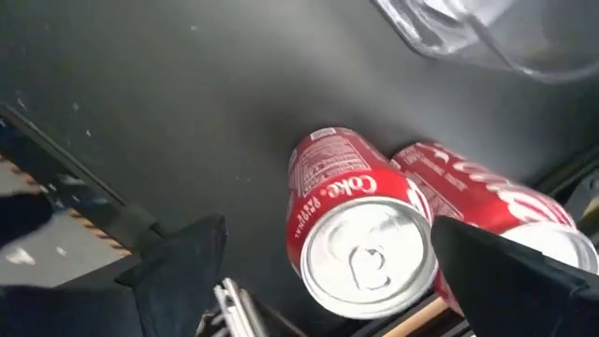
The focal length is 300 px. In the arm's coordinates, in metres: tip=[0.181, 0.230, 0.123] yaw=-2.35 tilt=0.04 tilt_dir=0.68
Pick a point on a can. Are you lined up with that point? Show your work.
Can: pixel (362, 258)
Where the gripper would land: (329, 211)
Error right in the image ≈ 0.014 m
Error up in the image ≈ -0.020 m
Image right, in the arm's axes = (cos(yaw), sin(yaw)) = (cos(-2.35), sin(-2.35)) = (-0.703, -0.711)
Image up, in the arm's axes = (-sin(yaw), cos(yaw)) = (0.711, -0.703)
Move = error right × image right + error up × image up = 0.014 × (-0.703, -0.711) + (-0.020) × (0.711, -0.703) = (-0.024, 0.004) m
Goal = tip + move = (0.181, 0.230) + (-0.024, 0.004) = (0.157, 0.234) m
Distance to move = √((-0.024)² + 0.004²) = 0.024 m
Lined up (within 0.02 m)? 0.024 ≥ 0.02, so no
